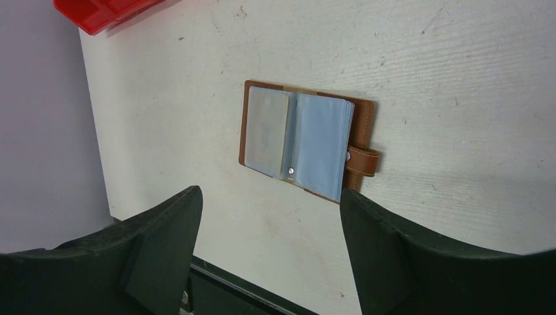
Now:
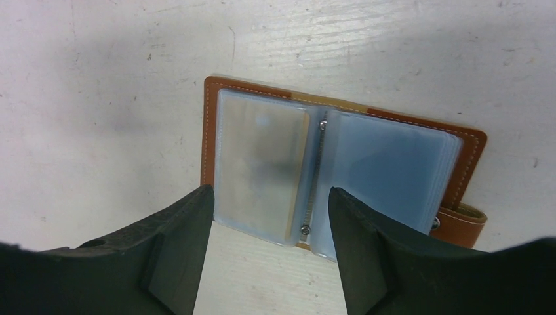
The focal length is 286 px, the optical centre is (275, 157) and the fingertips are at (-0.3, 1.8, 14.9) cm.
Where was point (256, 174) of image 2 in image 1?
[265, 133]
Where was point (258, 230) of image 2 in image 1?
[265, 168]
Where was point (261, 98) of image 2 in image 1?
[268, 90]
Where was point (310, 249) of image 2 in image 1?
[293, 182]
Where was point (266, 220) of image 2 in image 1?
[269, 162]
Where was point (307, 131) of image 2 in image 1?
[287, 106]
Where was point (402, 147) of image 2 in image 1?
[328, 112]
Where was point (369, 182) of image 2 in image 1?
[316, 134]
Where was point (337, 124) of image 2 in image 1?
[301, 101]
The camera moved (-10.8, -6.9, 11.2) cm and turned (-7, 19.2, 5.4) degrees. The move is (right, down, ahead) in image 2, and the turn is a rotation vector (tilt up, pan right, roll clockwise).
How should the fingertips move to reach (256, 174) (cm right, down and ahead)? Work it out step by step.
Match in image 1: (265, 133)
Lens distortion: small
Corrected for the turn = (265, 133) rotated by (7, -19.2, -5.4) degrees = (159, 100)
Parallax in x = 159 - 256 = -97 px
Pixels from centre = 159 - 275 = -116 px
Depth = (focal length · move right - pixels from centre · move ahead) / parallax = (286 · (-10.8) - (-116) · 11.2) / (-97) = (-3088.8 - (-1299.2)) / (-97) = -1789.6 / (-97) = 18.4 cm
Right of the camera = (x - centre x) · depth / focal length = (256 - 275) · 18.4 / 286 = -1.2 cm
Down from the camera = (y - centre y) · depth / focal length = (174 - 157) · 18.4 / 286 = 1.1 cm
From the fingertips = (right, down, depth) - fingertips = (-1.2, 1.1, 18.4) - (-0.3, 1.8, 14.9) = (-0.9, -0.7, 3.5) cm
Between the fingers? no
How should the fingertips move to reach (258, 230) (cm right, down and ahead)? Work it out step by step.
Match in image 1: (265, 168)
Lens distortion: small
Corrected for the turn = (265, 168) rotated by (7, -19.2, -5.4) degrees = (163, 138)
Parallax in x = 163 - 258 = -95 px
Pixels from centre = 163 - 275 = -112 px
Depth = (focal length · move right - pixels from centre · move ahead) / parallax = (286 · (-10.8) - (-112) · 11.2) / (-95) = (-3088.8 - (-1254.4)) / (-95) = -1834.4 / (-95) = 19.3 cm
Right of the camera = (x - centre x) · depth / focal length = (258 - 275) · 19.3 / 286 = -1.1 cm
Down from the camera = (y - centre y) · depth / focal length = (230 - 157) · 19.3 / 286 = 4.9 cm
From the fingertips = (right, down, depth) - fingertips = (-1.1, 4.9, 19.3) - (-0.3, 1.8, 14.9) = (-0.8, 3.1, 4.4) cm
Between the fingers? no
